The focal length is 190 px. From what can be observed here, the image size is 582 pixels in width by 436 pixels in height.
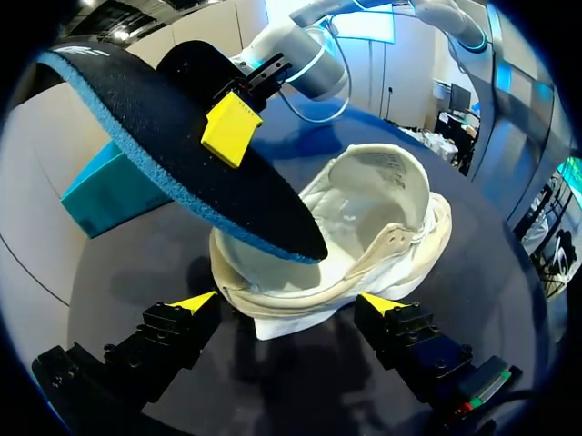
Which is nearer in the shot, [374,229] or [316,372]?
[316,372]

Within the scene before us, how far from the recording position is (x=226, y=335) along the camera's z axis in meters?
0.172

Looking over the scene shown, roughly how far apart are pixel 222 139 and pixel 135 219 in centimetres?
38.4

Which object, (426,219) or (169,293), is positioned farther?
(169,293)

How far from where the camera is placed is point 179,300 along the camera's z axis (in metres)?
0.199

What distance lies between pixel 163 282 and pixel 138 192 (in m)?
0.198

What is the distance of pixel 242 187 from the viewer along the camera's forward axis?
7.4 centimetres

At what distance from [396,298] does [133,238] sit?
1.406ft

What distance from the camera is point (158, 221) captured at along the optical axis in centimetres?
30.0

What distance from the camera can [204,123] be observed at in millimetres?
77

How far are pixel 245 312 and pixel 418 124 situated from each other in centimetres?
317.2

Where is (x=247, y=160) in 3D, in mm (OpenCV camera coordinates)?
(-22, -34, 98)

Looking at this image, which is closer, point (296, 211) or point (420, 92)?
point (296, 211)

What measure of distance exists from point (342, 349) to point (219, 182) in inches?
7.21

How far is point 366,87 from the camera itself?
1745 mm

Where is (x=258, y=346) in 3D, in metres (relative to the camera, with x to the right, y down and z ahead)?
(-0.031, 0.125, 0.163)

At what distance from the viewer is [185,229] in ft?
0.912

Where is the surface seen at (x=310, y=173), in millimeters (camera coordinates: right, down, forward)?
(39, -91, 344)

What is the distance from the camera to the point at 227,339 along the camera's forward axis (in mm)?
169

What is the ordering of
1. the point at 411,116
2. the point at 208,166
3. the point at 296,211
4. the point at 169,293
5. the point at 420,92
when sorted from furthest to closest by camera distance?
the point at 411,116 > the point at 420,92 > the point at 169,293 > the point at 296,211 > the point at 208,166

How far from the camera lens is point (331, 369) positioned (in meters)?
0.141

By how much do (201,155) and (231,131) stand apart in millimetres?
25

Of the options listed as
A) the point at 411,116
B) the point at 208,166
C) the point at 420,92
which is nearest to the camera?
the point at 208,166
